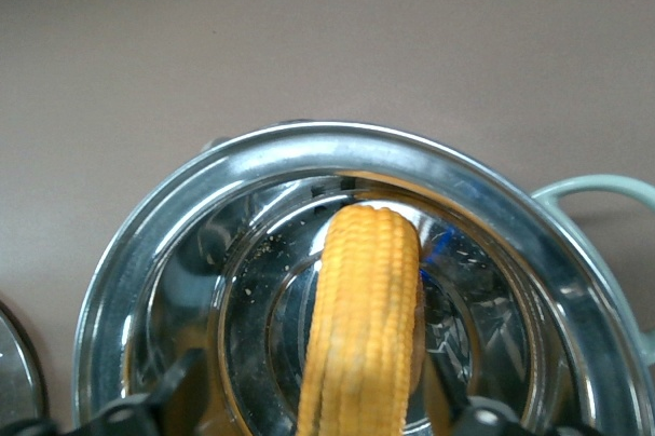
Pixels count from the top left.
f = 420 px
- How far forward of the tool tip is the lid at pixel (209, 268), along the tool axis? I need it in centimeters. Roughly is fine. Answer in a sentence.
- Measured along the approach axis, the fingertips are short of the lid at pixel (209, 268) by 5 cm.
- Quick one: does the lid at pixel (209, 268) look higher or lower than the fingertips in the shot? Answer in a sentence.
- In the shot, the lid at pixel (209, 268) appears higher than the fingertips.
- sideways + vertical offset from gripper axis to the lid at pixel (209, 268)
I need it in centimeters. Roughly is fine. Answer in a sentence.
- Aiming the tool tip at the lid at pixel (209, 268) without moving forward requires 6 cm left and 3 cm up.
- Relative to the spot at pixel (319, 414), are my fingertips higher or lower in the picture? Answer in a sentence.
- In the picture, the fingertips appear higher than the spot at pixel (319, 414).
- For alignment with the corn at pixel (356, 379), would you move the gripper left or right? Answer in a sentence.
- To grasp the corn at pixel (356, 379), the jaws have to slide right.
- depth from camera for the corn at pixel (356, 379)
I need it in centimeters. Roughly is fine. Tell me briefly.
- The depth of the corn at pixel (356, 379) is 17 cm.
